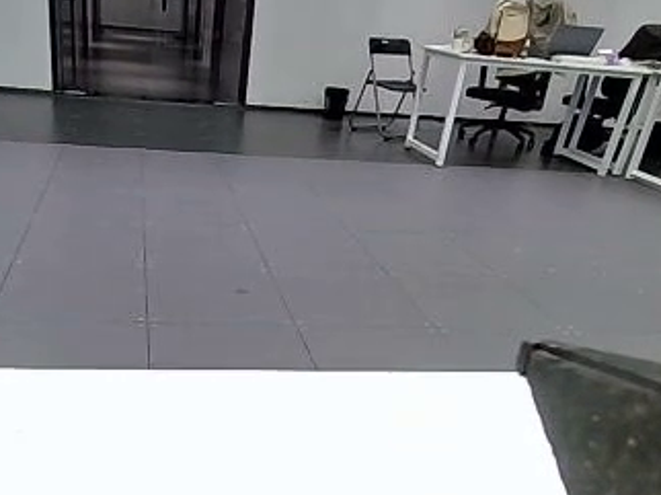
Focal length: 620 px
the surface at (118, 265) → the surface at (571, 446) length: 6.2 ft
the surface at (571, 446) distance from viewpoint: 0.3 ft
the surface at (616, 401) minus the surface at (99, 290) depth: -5.2 ft
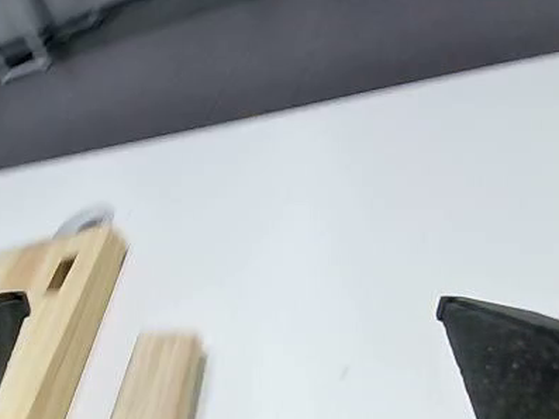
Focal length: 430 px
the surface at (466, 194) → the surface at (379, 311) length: 0.3 ft
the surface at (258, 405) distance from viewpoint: 0.6 ft
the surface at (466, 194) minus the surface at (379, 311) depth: 0.2 ft
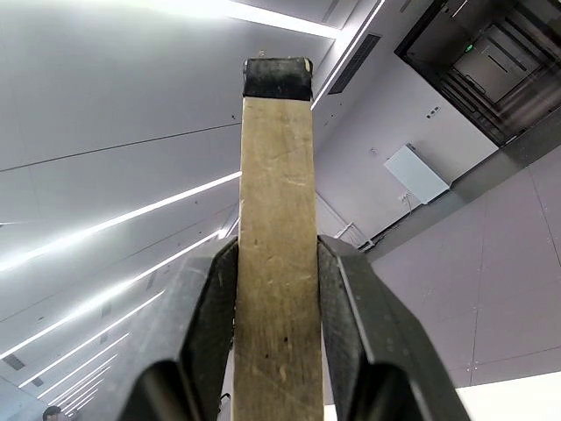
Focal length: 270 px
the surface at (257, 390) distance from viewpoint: 0.3 ft
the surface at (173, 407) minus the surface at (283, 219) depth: -0.1 ft
